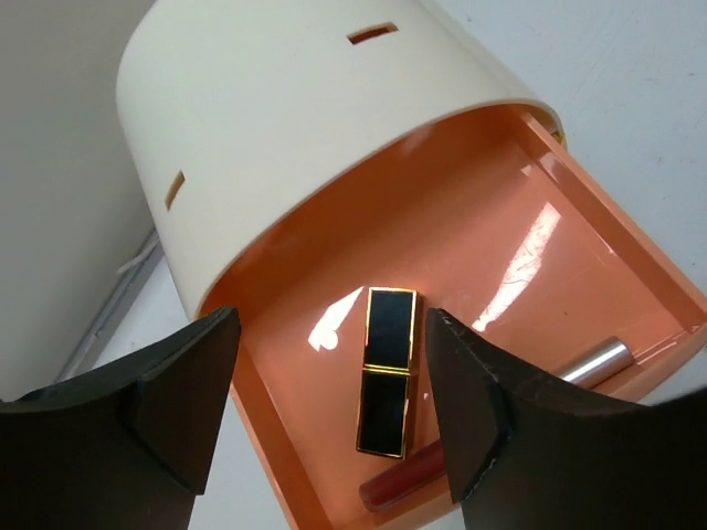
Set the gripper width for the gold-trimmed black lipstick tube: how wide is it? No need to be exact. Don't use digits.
one inch
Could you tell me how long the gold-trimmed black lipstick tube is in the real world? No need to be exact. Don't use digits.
three inches
